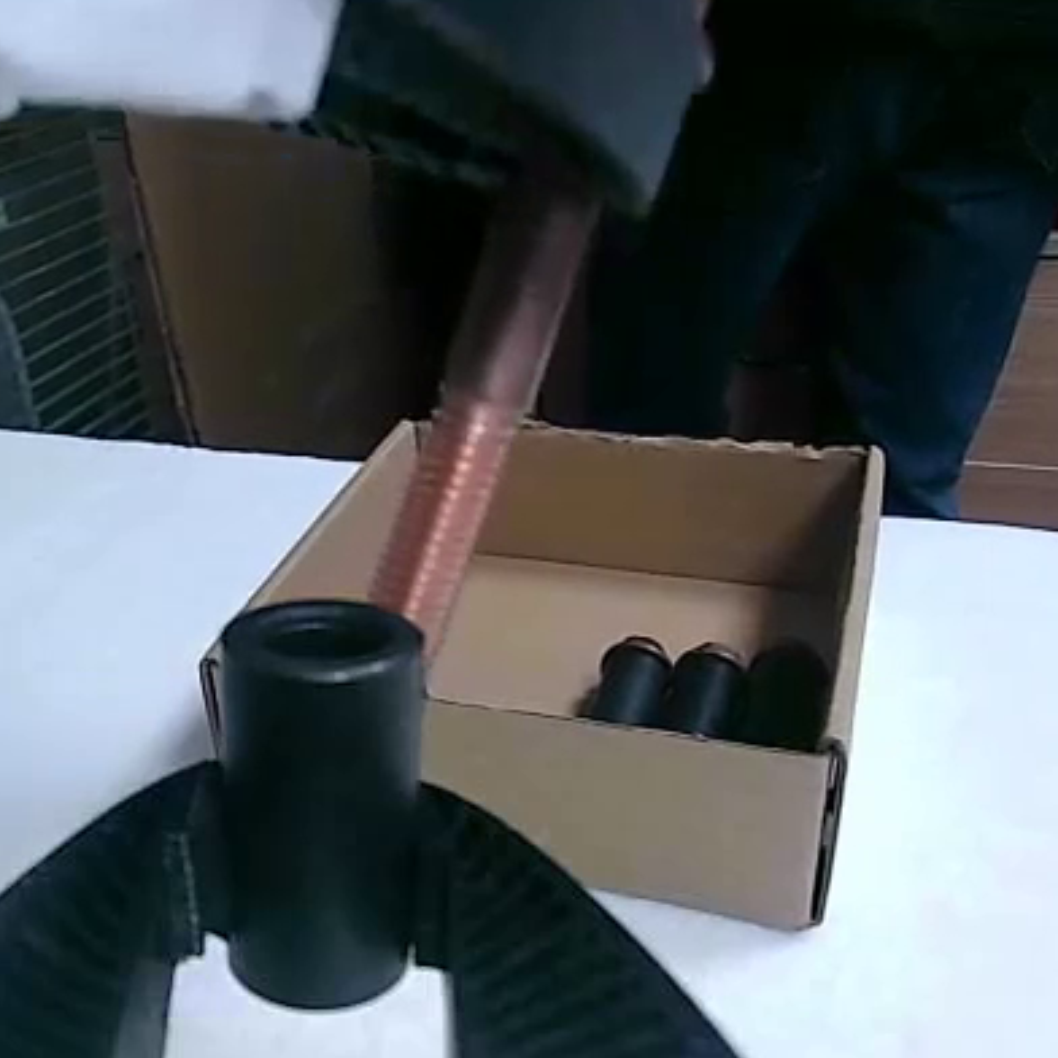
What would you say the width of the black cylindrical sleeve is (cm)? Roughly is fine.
2 cm.
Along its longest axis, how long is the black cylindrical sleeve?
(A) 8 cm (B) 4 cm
(B)
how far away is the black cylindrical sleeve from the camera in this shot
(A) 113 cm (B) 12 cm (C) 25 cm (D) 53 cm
(B)
